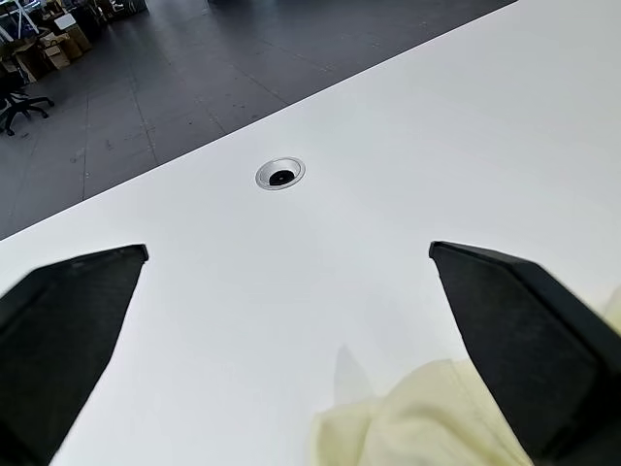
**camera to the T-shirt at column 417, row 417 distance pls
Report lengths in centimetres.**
17.2 cm

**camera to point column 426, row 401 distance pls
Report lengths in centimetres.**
17.7 cm

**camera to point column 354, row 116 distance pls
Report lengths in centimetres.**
43.9 cm

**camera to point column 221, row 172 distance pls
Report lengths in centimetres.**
41.7 cm

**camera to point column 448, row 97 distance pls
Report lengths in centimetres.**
42.0 cm

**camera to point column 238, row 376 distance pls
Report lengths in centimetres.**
21.8 cm

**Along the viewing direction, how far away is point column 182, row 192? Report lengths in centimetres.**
40.4 cm

